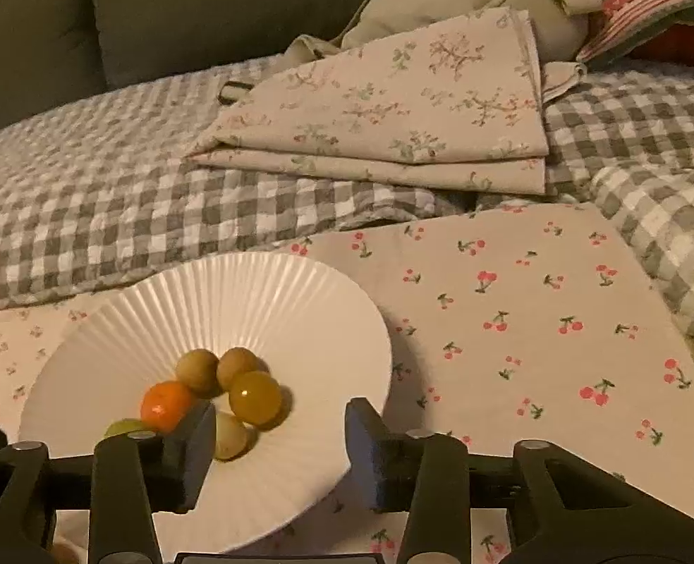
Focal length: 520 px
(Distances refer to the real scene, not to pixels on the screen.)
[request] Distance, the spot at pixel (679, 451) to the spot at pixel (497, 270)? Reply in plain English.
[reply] Taking depth into account, the spot at pixel (679, 451) and the spot at pixel (497, 270) are 164mm apart.
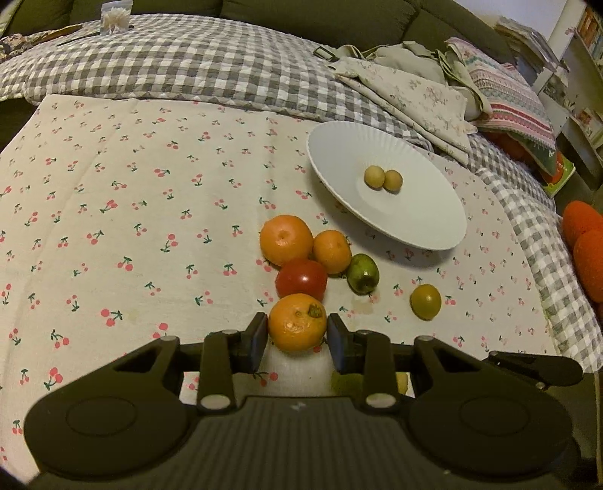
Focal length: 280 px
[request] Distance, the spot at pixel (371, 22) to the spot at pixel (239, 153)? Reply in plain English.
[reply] Taking depth into account, the spot at pixel (371, 22) and the spot at pixel (239, 153) are 747mm apart.
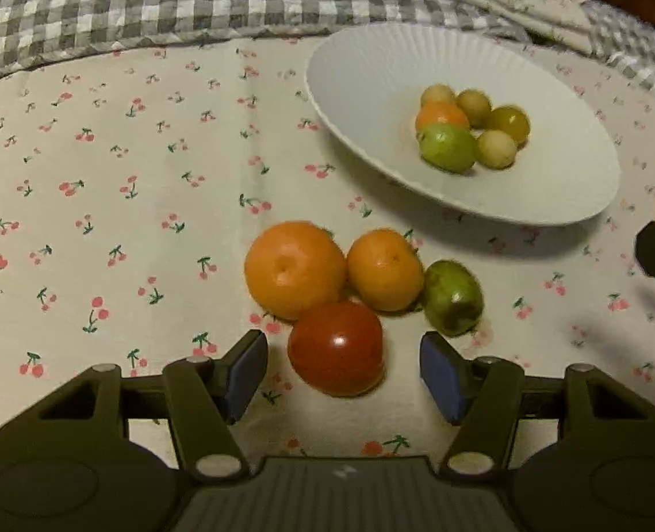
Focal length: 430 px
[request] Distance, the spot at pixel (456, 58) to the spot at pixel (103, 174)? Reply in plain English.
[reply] Taking depth into account, the spot at pixel (456, 58) and the spot at pixel (103, 174) are 271mm apart.
